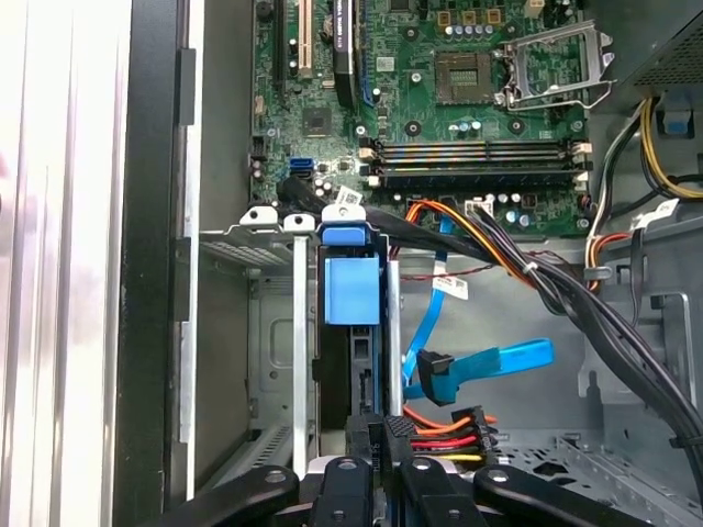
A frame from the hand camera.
The Euclidean distance from the surface at (x=327, y=365) to the surface at (x=339, y=371) measures five millimetres.
The depth of the surface at (x=624, y=372) is one hundred ninety-seven millimetres.
The actual distance between the surface at (x=207, y=352) and the surface at (x=67, y=472) is close to two hundred six millimetres.
Out of the surface at (x=219, y=389) and the surface at (x=339, y=371), closest to the camera is the surface at (x=339, y=371).
Of the surface at (x=207, y=352) and the surface at (x=67, y=472), the camera is closer to the surface at (x=207, y=352).
The direct distance between the surface at (x=226, y=157) and the surface at (x=219, y=389) works out to one hundred thirty-three millimetres.
